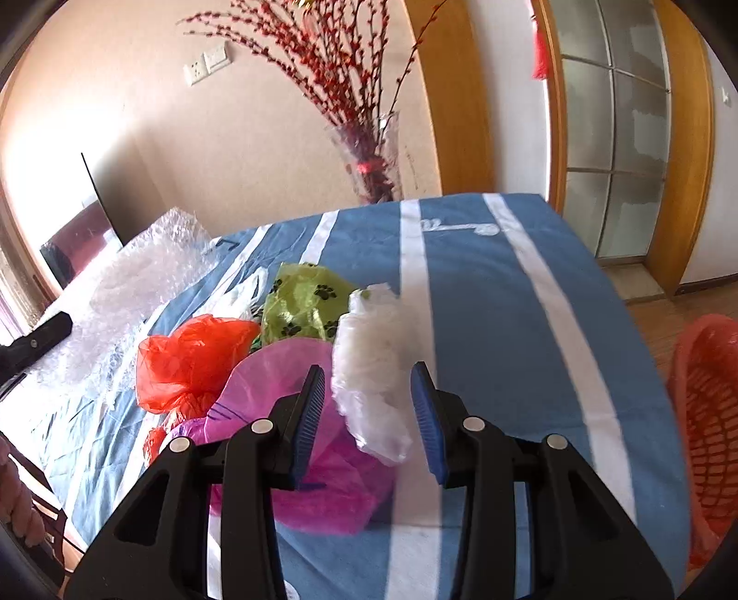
Measured from the camera, the farther of pixel (395,234) and pixel (469,75) is pixel (469,75).
The actual distance between pixel (372,353) and pixel (308,289) is close to 9.3 cm.
The distance between the lens and pixel (481,320) is 22.5 cm.
